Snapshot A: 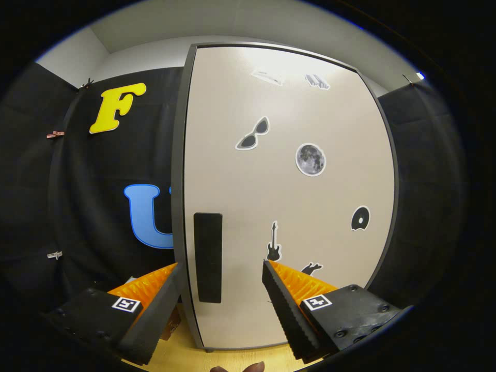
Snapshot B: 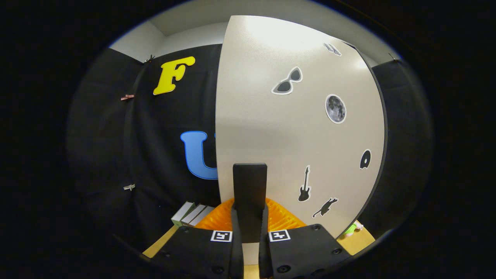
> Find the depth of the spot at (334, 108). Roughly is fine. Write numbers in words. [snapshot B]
Sixteen centimetres.
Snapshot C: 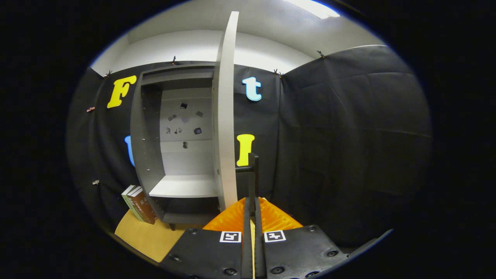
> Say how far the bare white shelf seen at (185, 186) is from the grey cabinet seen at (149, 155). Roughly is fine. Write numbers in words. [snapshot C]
Twenty-five centimetres.
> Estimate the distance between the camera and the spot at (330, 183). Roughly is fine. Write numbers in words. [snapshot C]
Sixty-five centimetres.
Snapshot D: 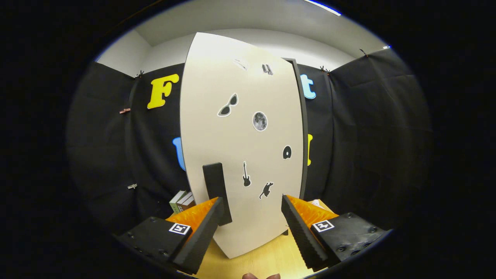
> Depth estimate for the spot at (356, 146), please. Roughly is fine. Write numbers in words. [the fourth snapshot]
Sixty-eight centimetres.
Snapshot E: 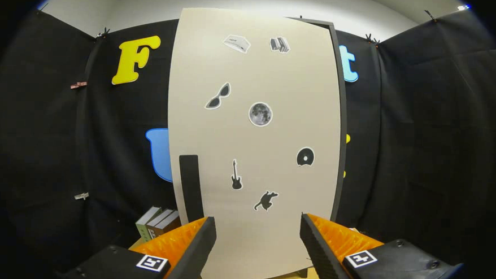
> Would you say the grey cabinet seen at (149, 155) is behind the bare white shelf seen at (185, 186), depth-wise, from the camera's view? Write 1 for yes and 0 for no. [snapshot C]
0
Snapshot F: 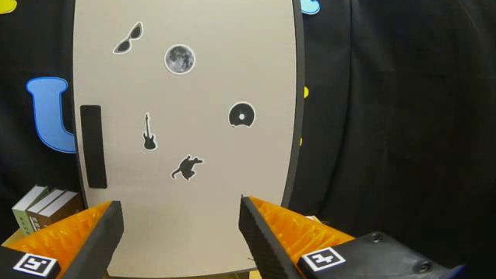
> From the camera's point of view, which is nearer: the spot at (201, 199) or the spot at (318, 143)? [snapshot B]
The spot at (318, 143).
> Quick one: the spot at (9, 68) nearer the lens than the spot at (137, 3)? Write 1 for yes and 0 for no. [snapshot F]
0
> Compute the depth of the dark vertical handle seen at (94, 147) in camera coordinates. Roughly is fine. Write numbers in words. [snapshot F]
Thirty-three centimetres.
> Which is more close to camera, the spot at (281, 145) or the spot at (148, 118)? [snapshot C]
The spot at (148, 118).
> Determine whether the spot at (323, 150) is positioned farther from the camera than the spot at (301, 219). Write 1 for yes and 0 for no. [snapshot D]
1
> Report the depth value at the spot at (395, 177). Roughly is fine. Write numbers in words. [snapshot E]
Seventy-three centimetres.
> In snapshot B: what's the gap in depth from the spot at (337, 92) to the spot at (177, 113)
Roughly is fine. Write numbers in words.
Forty-five centimetres.
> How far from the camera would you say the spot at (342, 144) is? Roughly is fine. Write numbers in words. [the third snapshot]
Fifty-eight centimetres.
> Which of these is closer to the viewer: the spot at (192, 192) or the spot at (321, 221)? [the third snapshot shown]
The spot at (192, 192).
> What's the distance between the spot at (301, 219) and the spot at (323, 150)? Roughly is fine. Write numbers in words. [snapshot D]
Ninety-two centimetres.
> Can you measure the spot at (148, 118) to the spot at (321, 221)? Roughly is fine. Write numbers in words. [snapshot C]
One hundred thirty centimetres.
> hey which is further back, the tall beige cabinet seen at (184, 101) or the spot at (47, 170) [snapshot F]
The spot at (47, 170).
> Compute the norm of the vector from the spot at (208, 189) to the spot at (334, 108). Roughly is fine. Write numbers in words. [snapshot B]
Seventy-one centimetres.
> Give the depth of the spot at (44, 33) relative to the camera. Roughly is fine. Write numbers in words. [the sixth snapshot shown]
Fifty-seven centimetres.
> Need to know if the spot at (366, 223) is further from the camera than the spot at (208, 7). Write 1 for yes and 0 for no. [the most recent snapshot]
1
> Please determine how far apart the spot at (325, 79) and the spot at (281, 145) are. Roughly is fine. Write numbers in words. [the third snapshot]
Sixty-eight centimetres.
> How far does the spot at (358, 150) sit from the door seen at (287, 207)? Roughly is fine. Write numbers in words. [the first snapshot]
Sixteen centimetres.
